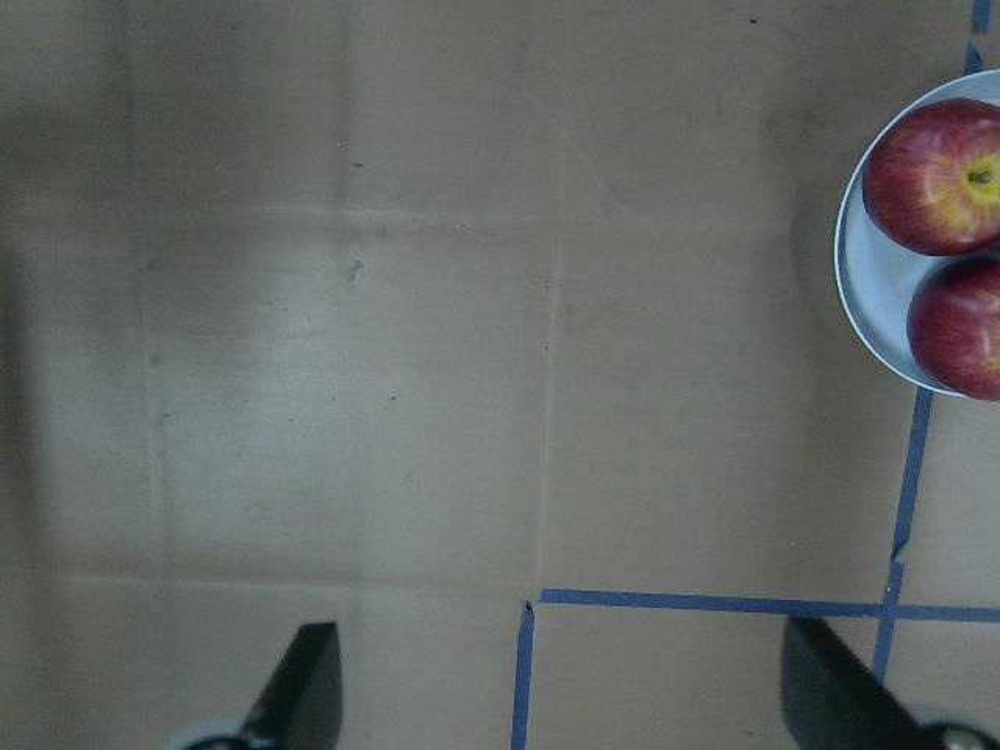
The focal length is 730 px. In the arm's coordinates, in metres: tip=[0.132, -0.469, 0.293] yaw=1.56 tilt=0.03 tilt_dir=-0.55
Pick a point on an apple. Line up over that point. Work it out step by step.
Apple: at (932, 171)
Spot straight below the gripper: (533, 409)
Error right in the image ≈ 0.197 m
Error up in the image ≈ 0.128 m
Image right, in the arm's axes = (cos(yaw), sin(yaw)) = (cos(1.56), sin(1.56)) = (0.011, 1.000)
Image up, in the arm's axes = (-sin(yaw), cos(yaw)) = (-1.000, 0.011)
Move = error right × image right + error up × image up = 0.197 × (0.011, 1.000) + 0.128 × (-1.000, 0.011) = (-0.126, 0.198) m
Target = tip + move = (0.132, -0.469) + (-0.126, 0.198) = (0.006, -0.271) m
Distance to move = √((-0.126)² + 0.198²) = 0.235 m
Lined up before moving (within 0.02 m)? 0.235 ≥ 0.02, so no
